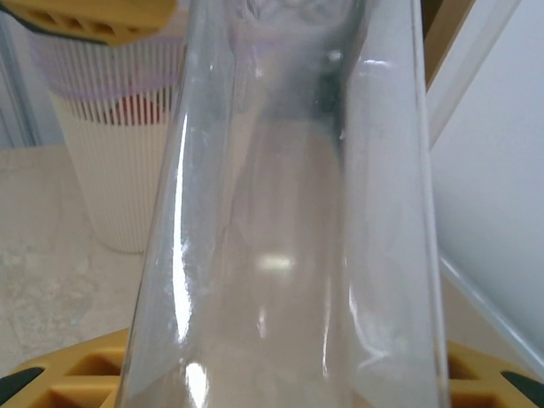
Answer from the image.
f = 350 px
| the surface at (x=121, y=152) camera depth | 0.33 metres. |
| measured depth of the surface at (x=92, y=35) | 0.15 metres. |
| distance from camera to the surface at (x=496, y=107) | 0.52 metres. |
